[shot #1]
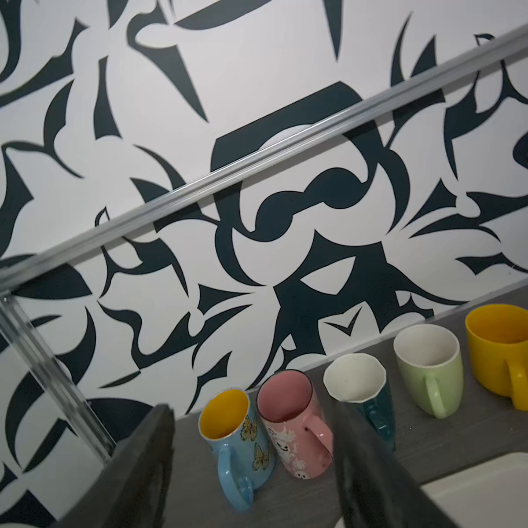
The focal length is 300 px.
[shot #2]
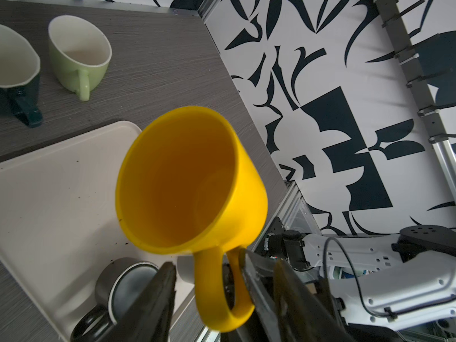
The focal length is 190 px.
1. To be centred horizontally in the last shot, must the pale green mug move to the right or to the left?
right
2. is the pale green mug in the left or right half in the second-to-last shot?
right
